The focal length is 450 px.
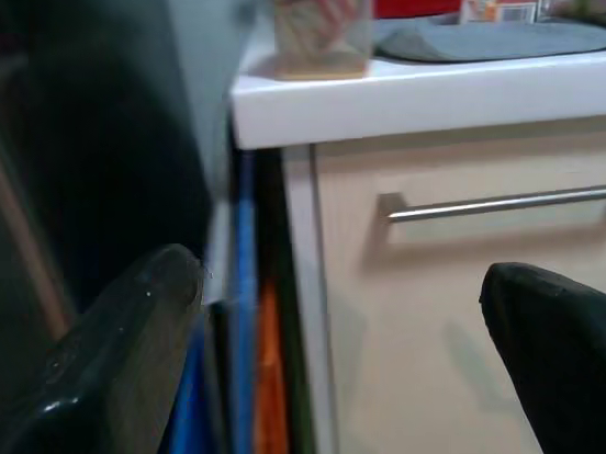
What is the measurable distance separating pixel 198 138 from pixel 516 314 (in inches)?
33.31

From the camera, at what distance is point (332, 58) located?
0.848 feet

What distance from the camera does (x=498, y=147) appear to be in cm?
28.8

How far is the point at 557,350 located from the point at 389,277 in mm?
268

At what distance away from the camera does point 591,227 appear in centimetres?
33.1

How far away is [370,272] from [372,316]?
0.044m

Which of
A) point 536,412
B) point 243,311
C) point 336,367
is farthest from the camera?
point 336,367

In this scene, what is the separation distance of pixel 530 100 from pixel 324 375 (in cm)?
27.1

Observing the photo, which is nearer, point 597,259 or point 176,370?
point 176,370

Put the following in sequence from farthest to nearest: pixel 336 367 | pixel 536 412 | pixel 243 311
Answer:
1. pixel 336 367
2. pixel 243 311
3. pixel 536 412

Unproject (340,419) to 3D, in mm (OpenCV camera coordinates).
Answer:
(37, 185, 424)

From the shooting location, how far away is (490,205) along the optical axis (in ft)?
0.963

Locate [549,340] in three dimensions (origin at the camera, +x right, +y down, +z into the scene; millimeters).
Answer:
(43, 20, 75)

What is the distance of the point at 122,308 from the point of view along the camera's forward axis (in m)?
0.070

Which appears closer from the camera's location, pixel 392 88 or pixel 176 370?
pixel 176 370

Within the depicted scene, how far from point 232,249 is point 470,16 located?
309 mm

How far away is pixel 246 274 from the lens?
0.832ft

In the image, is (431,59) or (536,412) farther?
(431,59)

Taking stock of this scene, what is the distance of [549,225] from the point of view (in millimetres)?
325

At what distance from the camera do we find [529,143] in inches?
11.37

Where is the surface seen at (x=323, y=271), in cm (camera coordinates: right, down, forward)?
(1.6, 3.4, 33.4)

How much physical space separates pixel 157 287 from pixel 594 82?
289 mm

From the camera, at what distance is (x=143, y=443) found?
70mm
